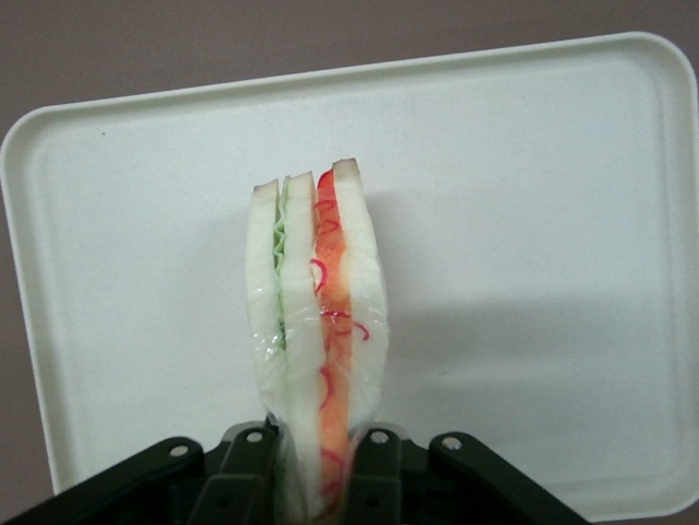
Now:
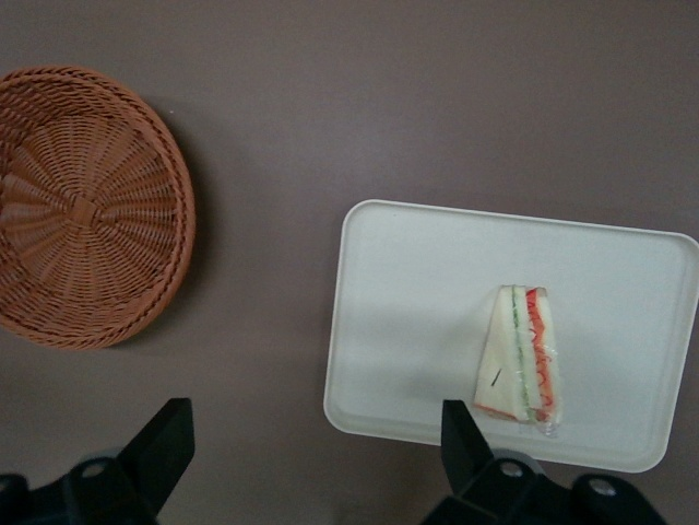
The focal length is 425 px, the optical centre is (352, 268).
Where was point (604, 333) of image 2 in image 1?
[543, 259]
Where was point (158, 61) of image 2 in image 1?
out of view
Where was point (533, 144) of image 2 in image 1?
out of view
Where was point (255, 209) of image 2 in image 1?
out of view
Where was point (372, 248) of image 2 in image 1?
[80, 205]
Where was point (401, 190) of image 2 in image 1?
[104, 85]
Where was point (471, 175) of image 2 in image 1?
[223, 24]
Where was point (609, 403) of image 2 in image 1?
[588, 388]
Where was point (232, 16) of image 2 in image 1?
out of view
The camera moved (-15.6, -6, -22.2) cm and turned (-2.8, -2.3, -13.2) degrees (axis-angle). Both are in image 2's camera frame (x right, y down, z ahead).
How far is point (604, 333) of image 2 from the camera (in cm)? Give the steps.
Same point in image 1: (543, 259)
Lens distortion: small
Corrected for the turn = (543, 259) rotated by (2.8, 2.3, 13.2) degrees = (563, 285)
Shift in y = 285 - 333 = -48 px
Pixels from centre = 285 - 268 = 17 px
Depth = (focal length * move down - pixels from centre * move ahead) / shift = (425 * (-6) - 17 * (-22.2)) / (-48) = (-2550 - (-377.4)) / (-48) = -2172.6 / (-48) = 45.3 cm
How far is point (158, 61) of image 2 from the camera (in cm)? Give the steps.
Same point in image 1: out of view, so can't triangulate
Depth by eye ~ 46.6 cm
